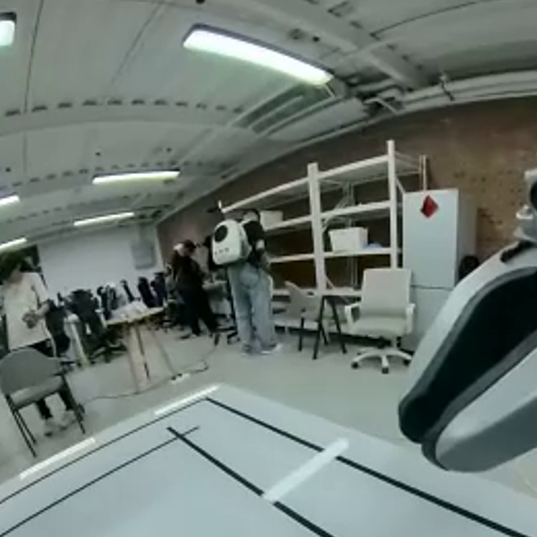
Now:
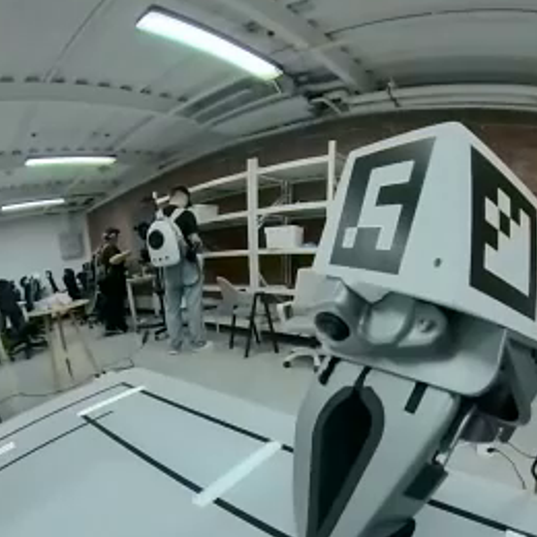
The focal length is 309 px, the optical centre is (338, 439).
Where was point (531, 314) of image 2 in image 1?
moved
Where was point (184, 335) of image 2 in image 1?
[255, 339]
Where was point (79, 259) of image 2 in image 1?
[152, 268]
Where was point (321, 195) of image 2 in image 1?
[382, 194]
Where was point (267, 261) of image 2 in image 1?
[333, 263]
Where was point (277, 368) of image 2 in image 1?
[345, 369]
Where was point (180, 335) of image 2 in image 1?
[251, 339]
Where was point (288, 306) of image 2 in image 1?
[355, 308]
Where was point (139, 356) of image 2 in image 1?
[212, 358]
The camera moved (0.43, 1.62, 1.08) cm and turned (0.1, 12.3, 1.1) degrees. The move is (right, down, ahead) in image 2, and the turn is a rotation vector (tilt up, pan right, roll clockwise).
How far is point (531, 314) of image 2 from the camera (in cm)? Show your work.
In image 1: it moved, so can't triangulate
Depth by eye ≈ 10.6 cm
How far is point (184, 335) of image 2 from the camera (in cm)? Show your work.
In image 1: (255, 339)
Lens distortion: too large to triangulate
Depth by eye ≈ 319.8 cm
